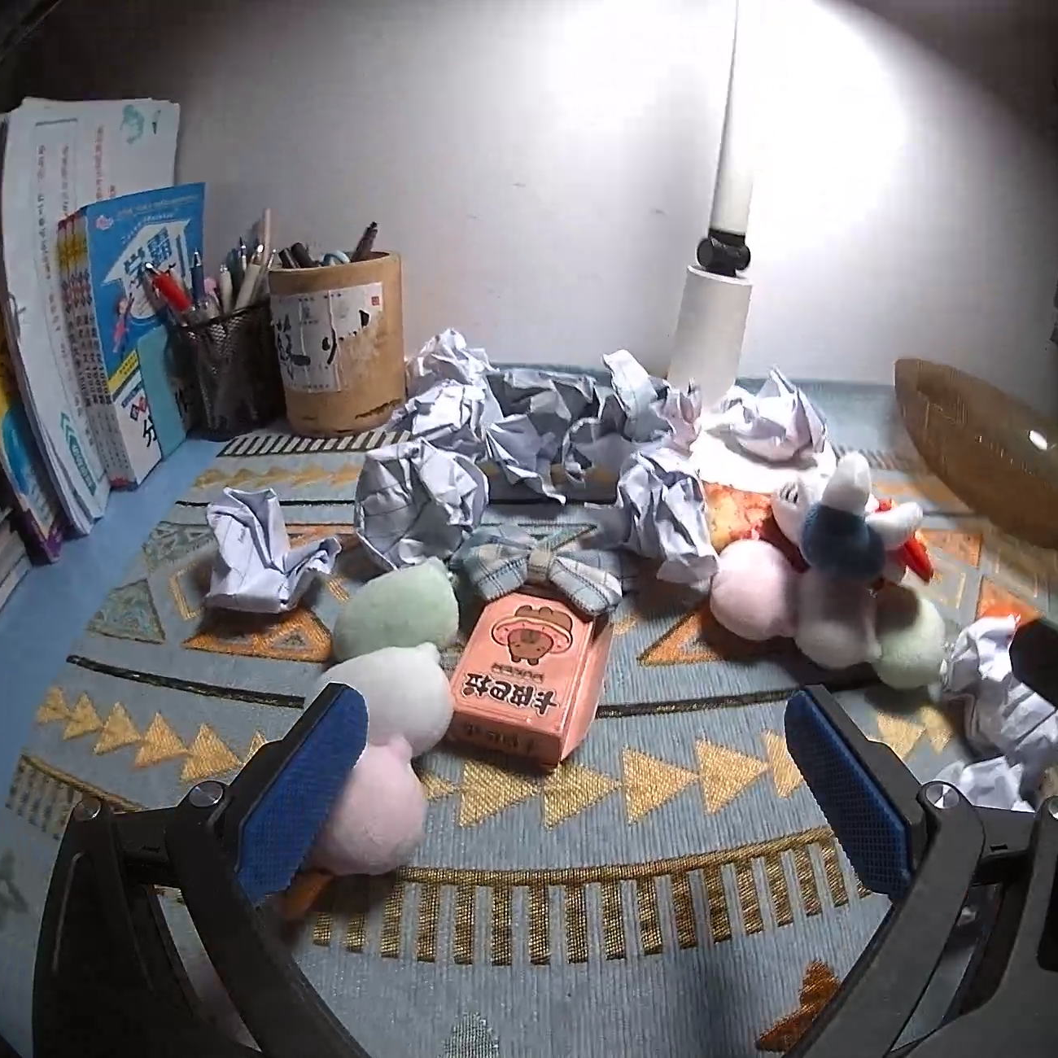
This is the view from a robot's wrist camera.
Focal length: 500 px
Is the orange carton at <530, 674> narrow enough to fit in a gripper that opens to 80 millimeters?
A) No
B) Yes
B
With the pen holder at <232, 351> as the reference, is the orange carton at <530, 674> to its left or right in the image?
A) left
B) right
B
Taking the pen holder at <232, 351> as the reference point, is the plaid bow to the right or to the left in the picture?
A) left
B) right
B
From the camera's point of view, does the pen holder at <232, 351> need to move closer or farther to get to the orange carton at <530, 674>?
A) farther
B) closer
B
